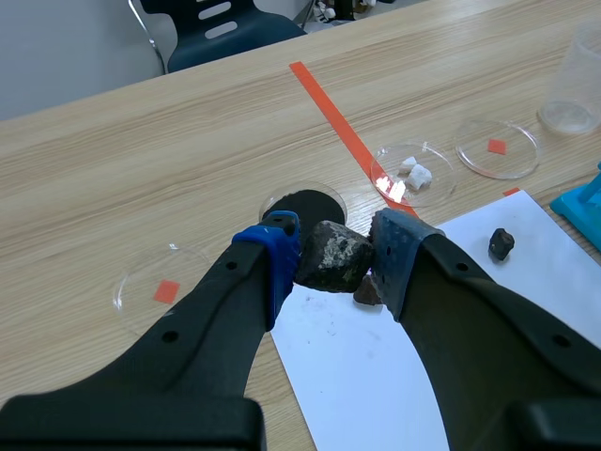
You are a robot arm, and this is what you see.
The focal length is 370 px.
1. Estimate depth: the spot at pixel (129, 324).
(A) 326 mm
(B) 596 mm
A
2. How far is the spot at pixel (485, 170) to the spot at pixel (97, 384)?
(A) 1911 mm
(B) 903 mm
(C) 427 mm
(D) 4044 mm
C
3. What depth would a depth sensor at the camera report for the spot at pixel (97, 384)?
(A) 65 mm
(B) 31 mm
A
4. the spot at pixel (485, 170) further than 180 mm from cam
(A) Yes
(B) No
A
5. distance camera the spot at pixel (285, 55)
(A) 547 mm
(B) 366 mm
A
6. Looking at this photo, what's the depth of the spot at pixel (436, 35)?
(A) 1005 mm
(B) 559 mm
B
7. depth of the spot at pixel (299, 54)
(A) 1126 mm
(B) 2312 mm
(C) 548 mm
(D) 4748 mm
C
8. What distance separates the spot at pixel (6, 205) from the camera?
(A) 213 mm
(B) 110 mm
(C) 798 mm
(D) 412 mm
D
